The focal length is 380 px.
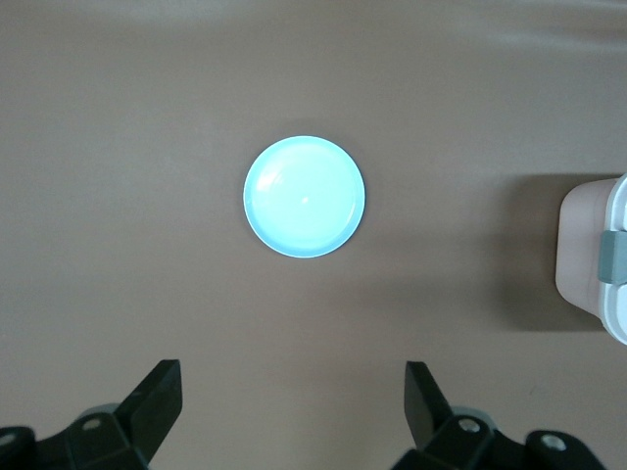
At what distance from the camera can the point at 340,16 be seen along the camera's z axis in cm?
57.1

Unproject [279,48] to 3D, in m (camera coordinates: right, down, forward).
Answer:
(-0.056, -0.291, 0.576)

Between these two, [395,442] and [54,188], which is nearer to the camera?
[54,188]

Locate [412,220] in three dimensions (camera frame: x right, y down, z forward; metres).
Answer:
(0.153, -0.029, 0.605)

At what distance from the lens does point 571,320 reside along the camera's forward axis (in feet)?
2.04

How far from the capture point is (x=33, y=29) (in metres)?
0.57

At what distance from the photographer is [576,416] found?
64.1 cm

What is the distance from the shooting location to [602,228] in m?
0.48

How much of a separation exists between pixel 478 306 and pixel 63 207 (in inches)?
27.08

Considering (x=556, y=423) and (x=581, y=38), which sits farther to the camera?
(x=556, y=423)

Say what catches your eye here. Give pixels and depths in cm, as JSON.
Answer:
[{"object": "blue plate", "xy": [304, 195], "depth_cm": 59.1}, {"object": "box", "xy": [597, 254], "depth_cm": 49.2}]

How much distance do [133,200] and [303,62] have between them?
0.34 m

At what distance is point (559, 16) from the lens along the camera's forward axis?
57.4 centimetres

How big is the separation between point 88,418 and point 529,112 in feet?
2.21

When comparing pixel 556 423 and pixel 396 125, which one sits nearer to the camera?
pixel 396 125

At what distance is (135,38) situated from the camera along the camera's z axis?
0.57m

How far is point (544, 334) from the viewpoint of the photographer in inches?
24.62

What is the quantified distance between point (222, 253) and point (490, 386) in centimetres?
49.7
